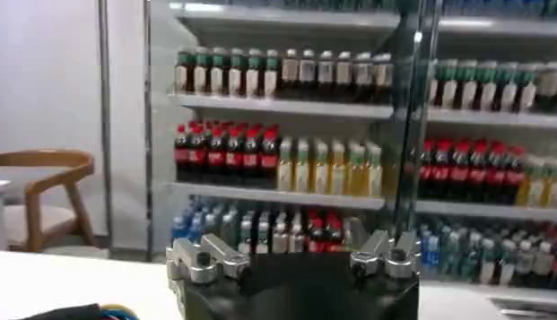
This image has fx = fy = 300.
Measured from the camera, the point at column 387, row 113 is 1.144 m away.
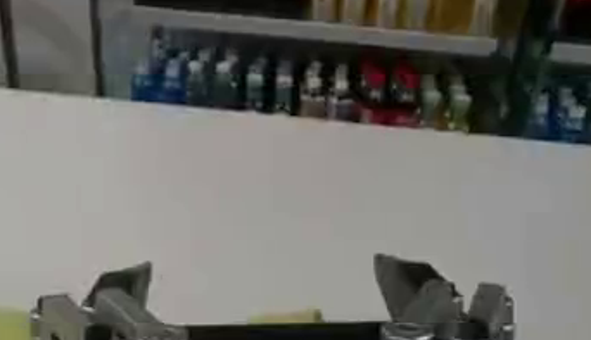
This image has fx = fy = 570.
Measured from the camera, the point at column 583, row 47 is 1.278 m away.
